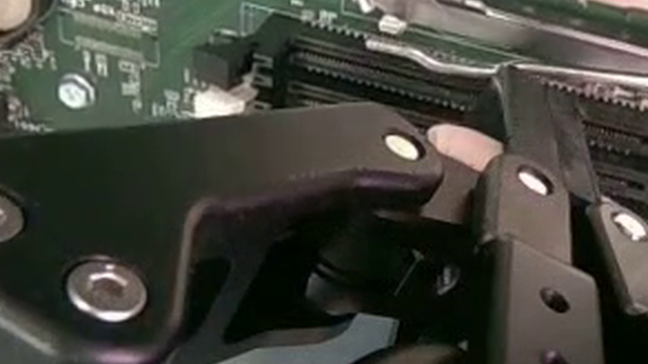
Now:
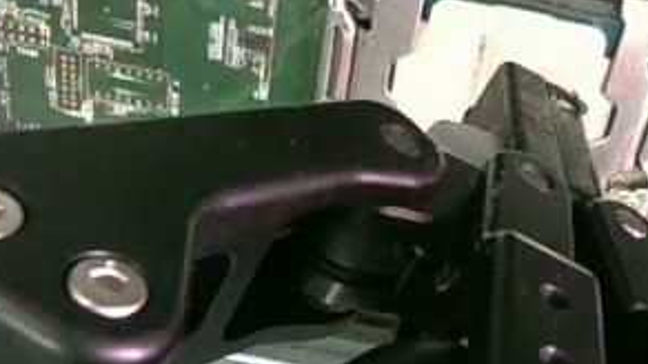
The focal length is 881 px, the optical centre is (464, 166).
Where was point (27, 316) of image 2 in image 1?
on the gripper
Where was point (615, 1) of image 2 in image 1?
out of view
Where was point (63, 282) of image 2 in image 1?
on the gripper
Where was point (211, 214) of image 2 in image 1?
on the gripper
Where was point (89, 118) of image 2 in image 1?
out of view
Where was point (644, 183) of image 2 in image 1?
out of view
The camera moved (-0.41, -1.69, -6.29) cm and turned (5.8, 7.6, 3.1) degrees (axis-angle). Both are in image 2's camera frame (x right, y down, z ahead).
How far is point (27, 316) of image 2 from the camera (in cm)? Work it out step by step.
In image 1: it moves with the camera, so can't triangulate
Depth by eye ≈ 6.4 cm
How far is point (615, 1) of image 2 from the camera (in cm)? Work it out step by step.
In image 1: out of view, so can't triangulate
Depth by eye ≈ 19.0 cm
